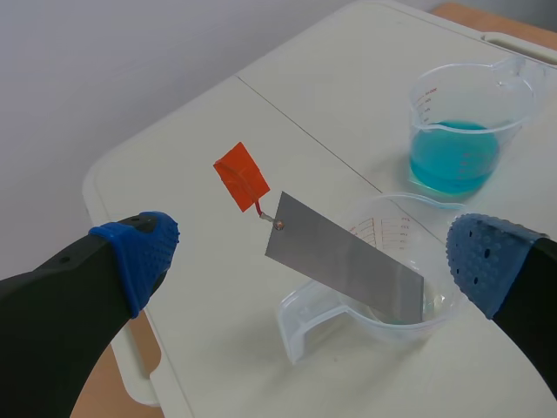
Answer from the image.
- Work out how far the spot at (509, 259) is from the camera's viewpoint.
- I'd say 8.3 centimeters.
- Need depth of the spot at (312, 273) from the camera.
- The camera is 21.3 centimeters from the spot at (312, 273).
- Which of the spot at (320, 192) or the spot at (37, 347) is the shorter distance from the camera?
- The spot at (37, 347) is closer.
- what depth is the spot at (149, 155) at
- About 46.1 centimeters.
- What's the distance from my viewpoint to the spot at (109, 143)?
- 61.0 centimeters from the camera.
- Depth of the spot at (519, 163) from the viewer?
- Its depth is about 32.4 centimeters.
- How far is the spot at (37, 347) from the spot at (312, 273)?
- The distance is about 16.2 centimeters.
